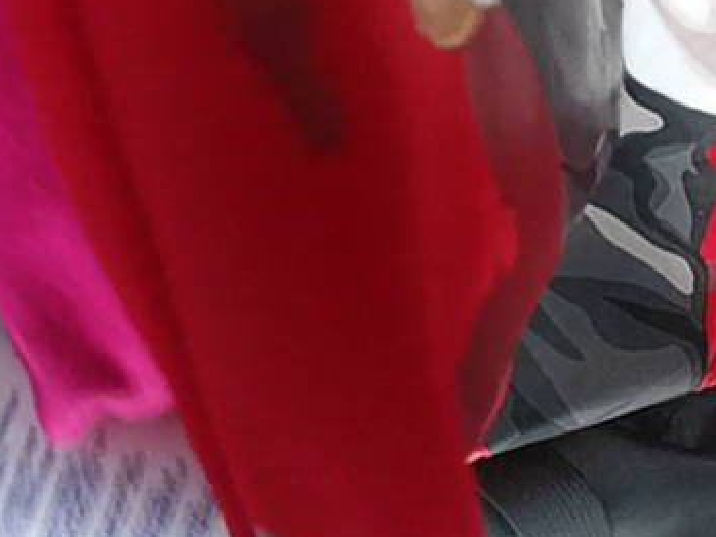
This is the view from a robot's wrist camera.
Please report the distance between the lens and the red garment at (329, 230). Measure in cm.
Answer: About 7.0 cm.
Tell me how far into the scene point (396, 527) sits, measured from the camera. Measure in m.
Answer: About 0.075 m.
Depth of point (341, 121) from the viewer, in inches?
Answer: About 2.7 in.
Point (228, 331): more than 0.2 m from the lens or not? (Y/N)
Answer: N.
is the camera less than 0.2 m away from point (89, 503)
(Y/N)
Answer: Y.
